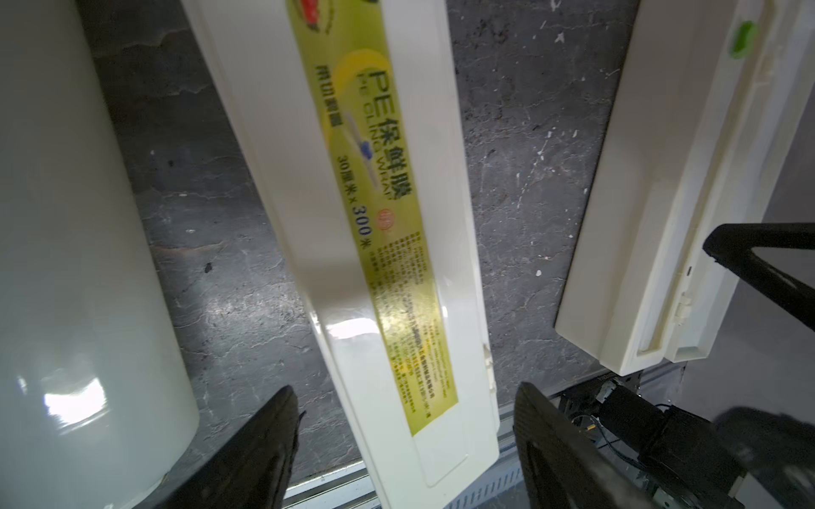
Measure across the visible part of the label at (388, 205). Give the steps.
Real span ≈ 2.9 cm
Opposite edges: (347, 218), (417, 197)
Span in pixels = √((417 − 347)² + (218 − 197)²) = 73 px
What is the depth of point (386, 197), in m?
0.108
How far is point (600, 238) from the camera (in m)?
0.293
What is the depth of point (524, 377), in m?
0.334
